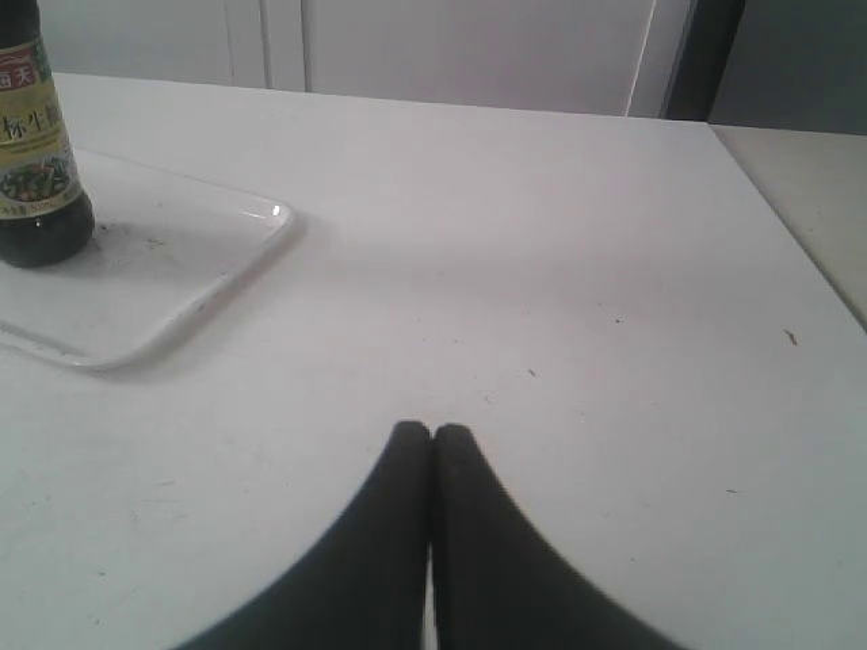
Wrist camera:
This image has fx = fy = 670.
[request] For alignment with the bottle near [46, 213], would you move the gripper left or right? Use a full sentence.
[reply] Relative to the end effector, the bottle near [46, 213] falls on the left.
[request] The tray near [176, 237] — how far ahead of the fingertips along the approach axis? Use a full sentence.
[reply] The axial distance from the jaws to the tray near [176, 237] is 335 mm.
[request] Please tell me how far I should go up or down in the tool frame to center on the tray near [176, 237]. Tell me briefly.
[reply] The gripper should go 47 mm down.
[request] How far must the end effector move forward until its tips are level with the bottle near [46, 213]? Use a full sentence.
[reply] The gripper's remaining advance to be level with the bottle near [46, 213] is 288 mm.
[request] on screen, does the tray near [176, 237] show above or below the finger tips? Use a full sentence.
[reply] The tray near [176, 237] appears above the finger tips in the 2D image.
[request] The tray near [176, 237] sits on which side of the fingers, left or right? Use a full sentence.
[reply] To center on the tray near [176, 237], the arm must translate left.
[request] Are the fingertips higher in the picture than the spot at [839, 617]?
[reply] Yes.
